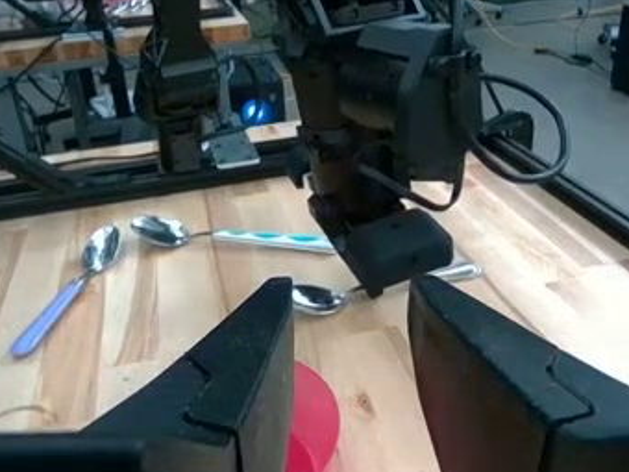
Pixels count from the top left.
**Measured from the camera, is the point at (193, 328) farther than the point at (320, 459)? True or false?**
True

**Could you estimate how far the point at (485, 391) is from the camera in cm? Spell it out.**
Seven centimetres

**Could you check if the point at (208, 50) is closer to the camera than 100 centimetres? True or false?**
True

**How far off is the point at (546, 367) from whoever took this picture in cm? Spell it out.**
Seven centimetres

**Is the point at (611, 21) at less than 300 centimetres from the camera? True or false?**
False

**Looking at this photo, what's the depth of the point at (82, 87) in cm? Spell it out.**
Two hundred forty-six centimetres

